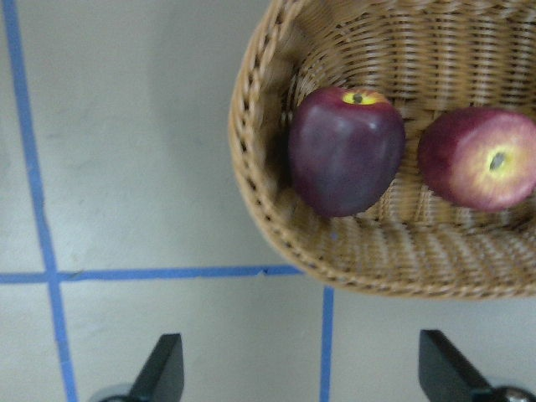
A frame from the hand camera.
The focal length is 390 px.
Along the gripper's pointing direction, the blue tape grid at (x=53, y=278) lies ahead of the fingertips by 6.4 in.
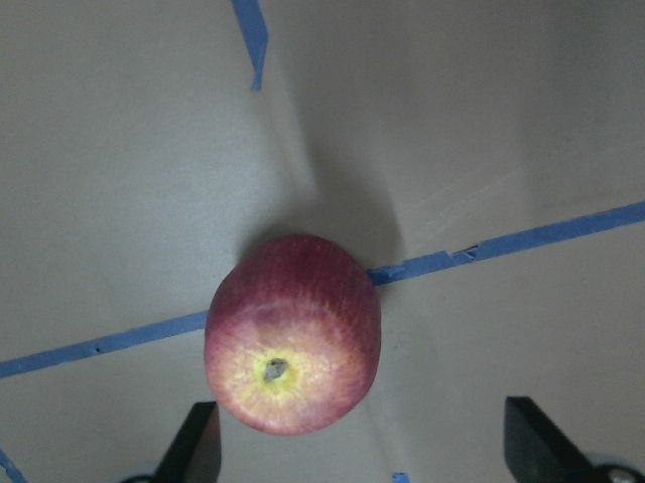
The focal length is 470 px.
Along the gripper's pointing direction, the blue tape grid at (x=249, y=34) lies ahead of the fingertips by 1.5 in.
